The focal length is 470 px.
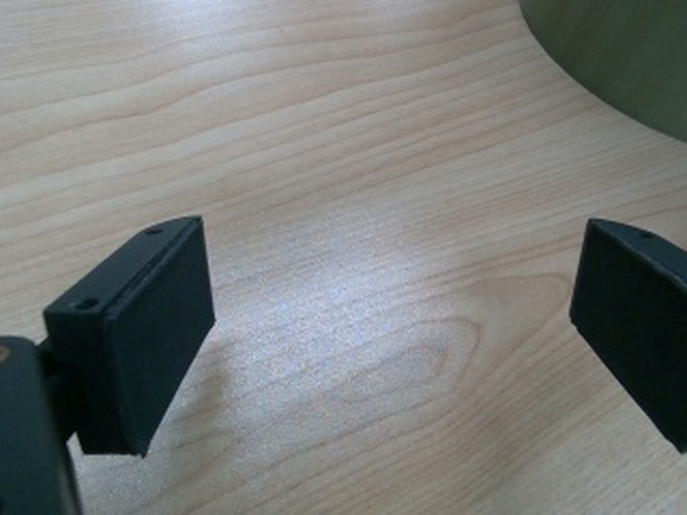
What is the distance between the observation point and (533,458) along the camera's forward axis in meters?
0.113

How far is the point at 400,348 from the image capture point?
4.87 inches

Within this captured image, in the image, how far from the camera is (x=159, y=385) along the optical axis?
80 mm

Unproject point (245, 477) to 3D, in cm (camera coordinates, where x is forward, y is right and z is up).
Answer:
(10.4, -2.2, -4.9)

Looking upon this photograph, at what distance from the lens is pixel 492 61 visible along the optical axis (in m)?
0.194

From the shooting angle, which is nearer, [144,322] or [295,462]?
[144,322]

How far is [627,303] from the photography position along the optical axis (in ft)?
0.275

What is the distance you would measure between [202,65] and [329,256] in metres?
0.090

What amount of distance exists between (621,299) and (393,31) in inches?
6.09

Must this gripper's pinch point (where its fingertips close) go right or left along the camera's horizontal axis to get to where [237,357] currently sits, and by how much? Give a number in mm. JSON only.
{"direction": "left", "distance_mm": 37}

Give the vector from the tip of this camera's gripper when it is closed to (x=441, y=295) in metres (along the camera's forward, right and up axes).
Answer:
(0.026, 0.018, -0.015)

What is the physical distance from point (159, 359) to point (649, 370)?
0.084 metres

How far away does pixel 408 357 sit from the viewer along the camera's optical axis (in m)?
0.123

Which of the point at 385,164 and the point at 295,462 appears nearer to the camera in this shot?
the point at 295,462

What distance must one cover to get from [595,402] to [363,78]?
136 mm

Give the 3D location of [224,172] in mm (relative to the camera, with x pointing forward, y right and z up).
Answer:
(147, -37, 26)

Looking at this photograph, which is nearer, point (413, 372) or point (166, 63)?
point (413, 372)

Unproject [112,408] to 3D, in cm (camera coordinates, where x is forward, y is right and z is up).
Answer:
(6.9, -3.4, -2.2)

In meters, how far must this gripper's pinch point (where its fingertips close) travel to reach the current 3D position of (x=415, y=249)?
0.035

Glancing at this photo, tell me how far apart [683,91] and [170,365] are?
0.652 ft

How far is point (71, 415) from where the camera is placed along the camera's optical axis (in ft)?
0.225

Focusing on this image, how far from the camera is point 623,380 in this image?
8.5cm

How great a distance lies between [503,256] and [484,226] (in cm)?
1.2

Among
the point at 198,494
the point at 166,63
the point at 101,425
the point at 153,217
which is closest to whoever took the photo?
the point at 101,425

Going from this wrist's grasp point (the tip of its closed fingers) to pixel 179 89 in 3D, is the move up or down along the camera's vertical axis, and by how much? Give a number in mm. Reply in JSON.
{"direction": "up", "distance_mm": 54}

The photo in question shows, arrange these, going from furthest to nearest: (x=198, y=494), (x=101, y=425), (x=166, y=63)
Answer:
(x=166, y=63)
(x=198, y=494)
(x=101, y=425)

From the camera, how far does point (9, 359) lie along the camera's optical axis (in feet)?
0.216
